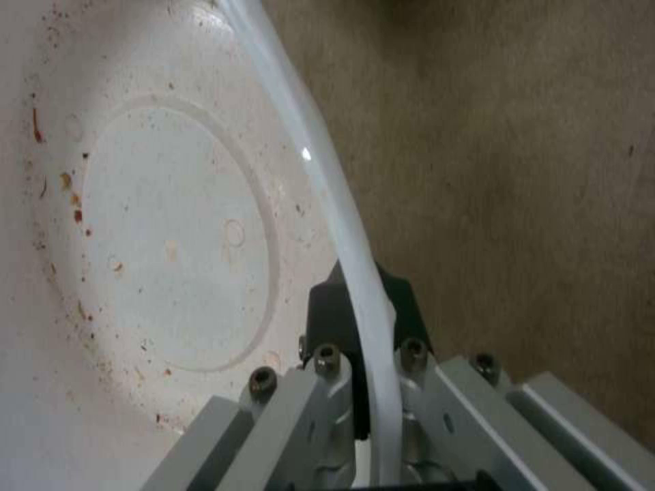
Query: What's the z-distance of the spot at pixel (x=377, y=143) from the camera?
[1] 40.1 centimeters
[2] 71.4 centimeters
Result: 2
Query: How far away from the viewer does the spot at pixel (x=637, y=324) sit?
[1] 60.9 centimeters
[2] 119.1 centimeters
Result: 1
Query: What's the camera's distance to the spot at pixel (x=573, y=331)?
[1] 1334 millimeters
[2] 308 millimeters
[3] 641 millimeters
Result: 3
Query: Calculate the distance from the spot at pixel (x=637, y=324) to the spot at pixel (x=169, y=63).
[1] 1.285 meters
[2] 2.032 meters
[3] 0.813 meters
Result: 3
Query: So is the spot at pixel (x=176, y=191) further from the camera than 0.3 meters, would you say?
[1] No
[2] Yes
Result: 1
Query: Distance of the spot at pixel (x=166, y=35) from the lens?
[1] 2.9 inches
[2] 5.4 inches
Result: 2
